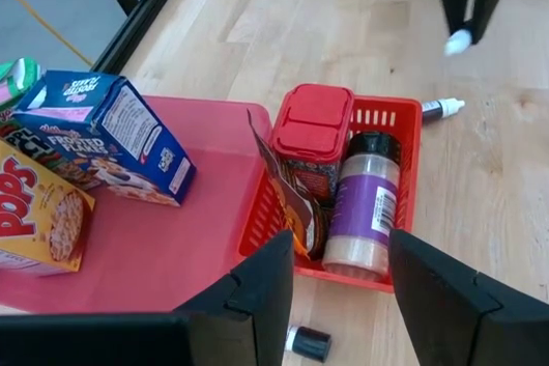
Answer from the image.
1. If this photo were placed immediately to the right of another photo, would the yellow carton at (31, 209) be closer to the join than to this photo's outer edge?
Yes.
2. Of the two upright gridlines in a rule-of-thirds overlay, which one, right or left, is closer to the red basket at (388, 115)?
Right.
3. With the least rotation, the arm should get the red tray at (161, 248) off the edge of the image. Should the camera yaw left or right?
Right.
